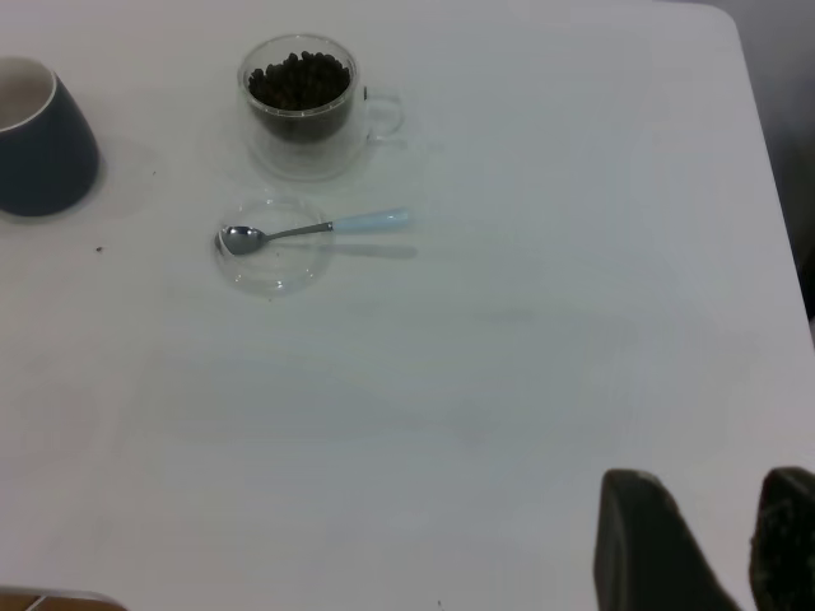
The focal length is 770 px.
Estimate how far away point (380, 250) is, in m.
0.582
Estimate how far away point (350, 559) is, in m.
0.463
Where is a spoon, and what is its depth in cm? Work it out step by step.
Position in the image: (242, 241)
Opposite edges: (221, 242), (408, 222)
Size in pixels = √((408 - 221)² + (242 - 222)²) = 188 px
Actual size ≈ 14.1 cm
Depth = focal length × actual size / size in pixels = 770 × 14.1 / 188 = 57.8 cm
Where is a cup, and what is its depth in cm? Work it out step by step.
Position in the image: (49, 153)
Opposite edges: (49, 69), (49, 213)
Size in pixels = 213 - 69 = 144 px
Actual size ≈ 10.4 cm
Depth = focal length × actual size / size in pixels = 770 × 10.4 / 144 = 55.6 cm
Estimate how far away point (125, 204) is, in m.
0.601
